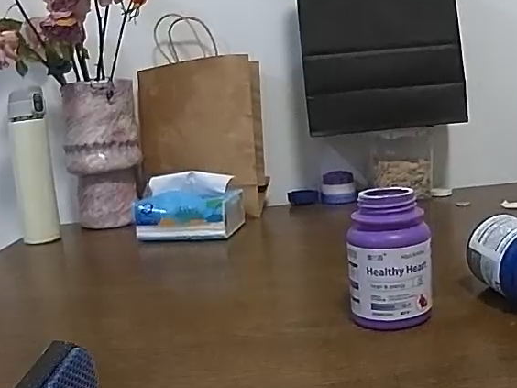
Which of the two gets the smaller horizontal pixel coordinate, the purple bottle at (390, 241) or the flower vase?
The flower vase.
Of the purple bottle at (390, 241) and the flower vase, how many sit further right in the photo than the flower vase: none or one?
One.
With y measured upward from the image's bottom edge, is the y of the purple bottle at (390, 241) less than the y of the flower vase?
Yes.
